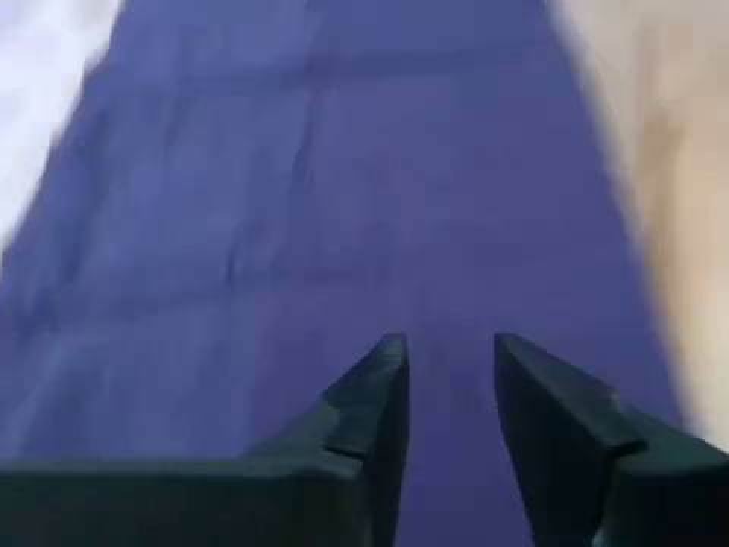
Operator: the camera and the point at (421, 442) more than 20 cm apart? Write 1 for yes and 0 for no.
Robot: 0
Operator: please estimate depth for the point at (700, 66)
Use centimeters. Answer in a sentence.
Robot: The point at (700, 66) sits 19.1 cm from the camera.
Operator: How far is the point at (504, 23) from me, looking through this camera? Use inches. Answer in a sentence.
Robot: The range from the camera to the point at (504, 23) is 8.8 in.
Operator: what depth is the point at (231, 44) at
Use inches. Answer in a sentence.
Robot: The depth of the point at (231, 44) is 9.8 in.
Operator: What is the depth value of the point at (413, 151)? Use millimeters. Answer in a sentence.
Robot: In camera coordinates, the point at (413, 151) has a depth of 194 mm.
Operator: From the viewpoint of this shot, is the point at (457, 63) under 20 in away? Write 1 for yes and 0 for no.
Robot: 1
